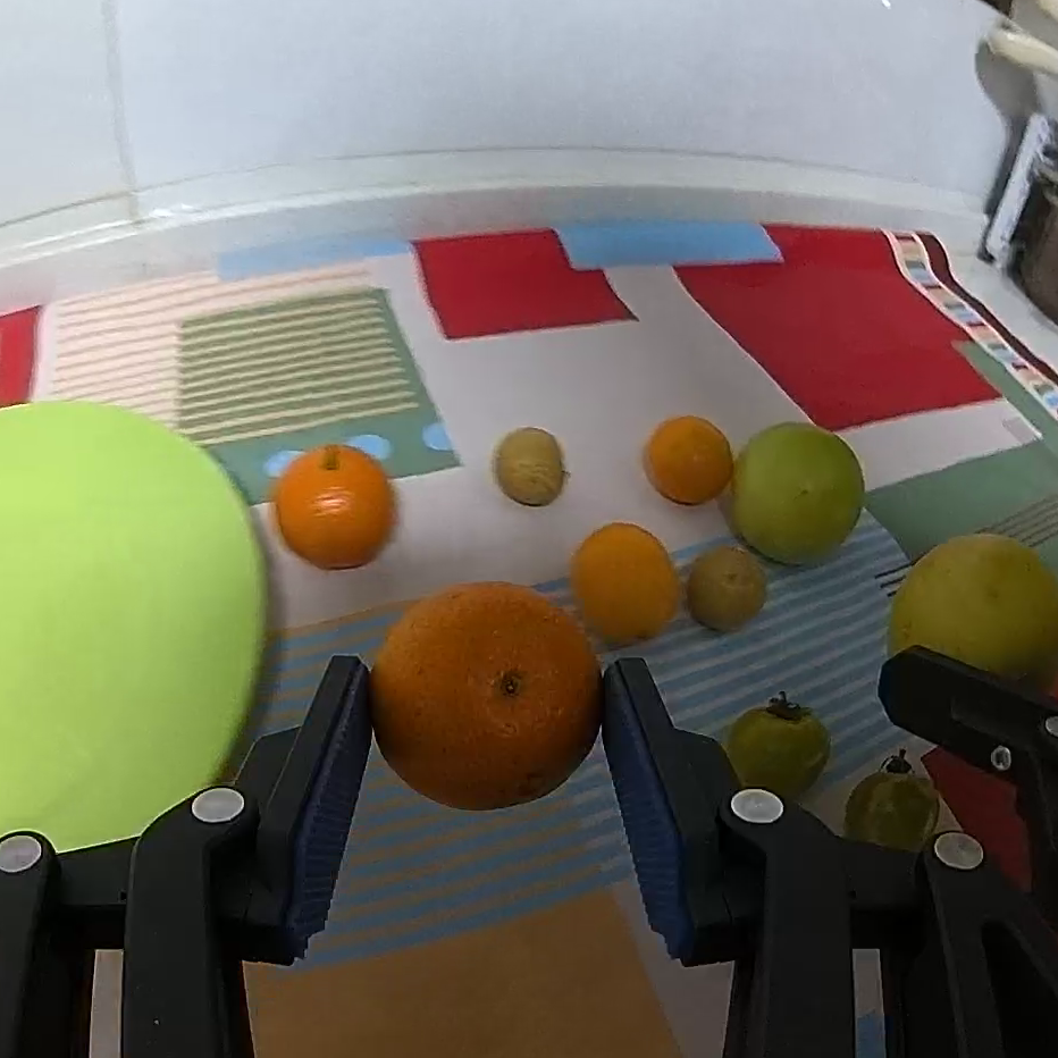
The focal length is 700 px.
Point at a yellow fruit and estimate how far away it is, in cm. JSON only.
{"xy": [622, 579], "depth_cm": 20.1}
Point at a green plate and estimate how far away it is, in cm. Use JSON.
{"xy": [24, 626], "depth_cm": 19.0}
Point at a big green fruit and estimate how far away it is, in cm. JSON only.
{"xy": [799, 487], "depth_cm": 21.6}
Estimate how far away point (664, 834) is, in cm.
7.4
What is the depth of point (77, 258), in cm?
31.1
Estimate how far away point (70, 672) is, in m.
0.182
